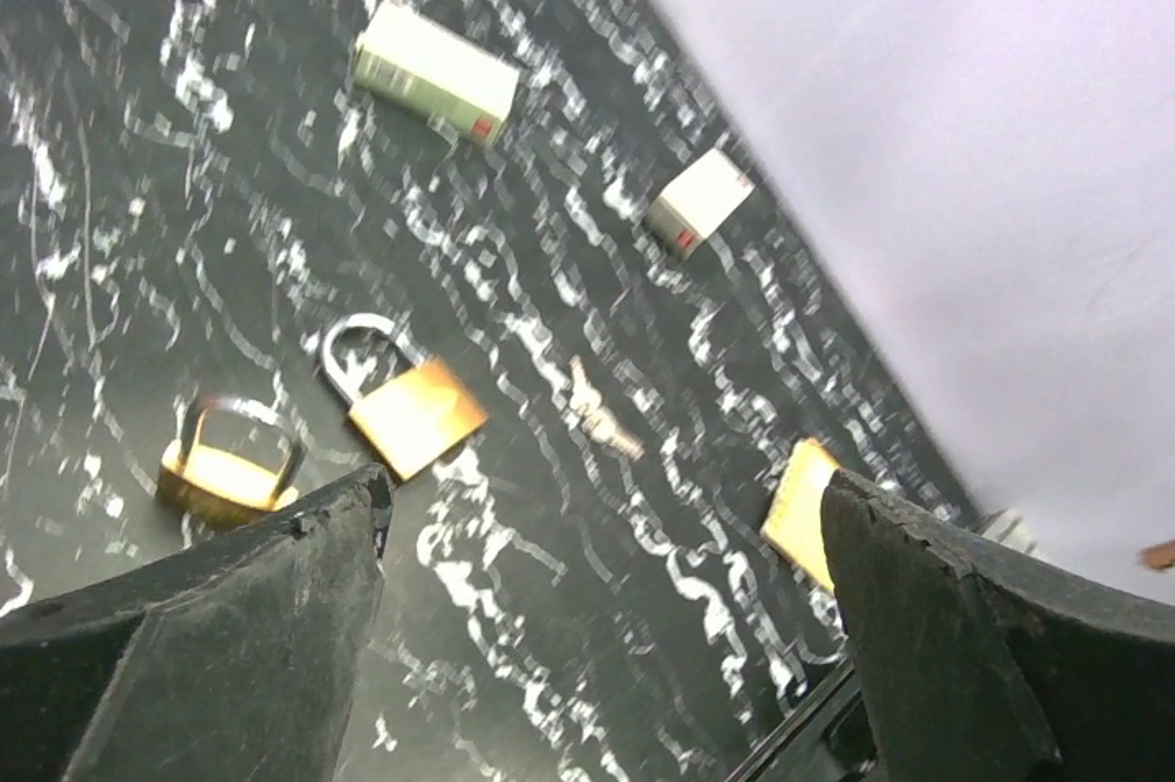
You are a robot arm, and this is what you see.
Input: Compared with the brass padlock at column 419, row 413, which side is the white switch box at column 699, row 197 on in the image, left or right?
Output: right
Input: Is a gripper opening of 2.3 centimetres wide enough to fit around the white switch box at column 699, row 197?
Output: no
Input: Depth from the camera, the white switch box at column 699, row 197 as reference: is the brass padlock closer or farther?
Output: closer
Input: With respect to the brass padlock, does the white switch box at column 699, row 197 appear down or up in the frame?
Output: up
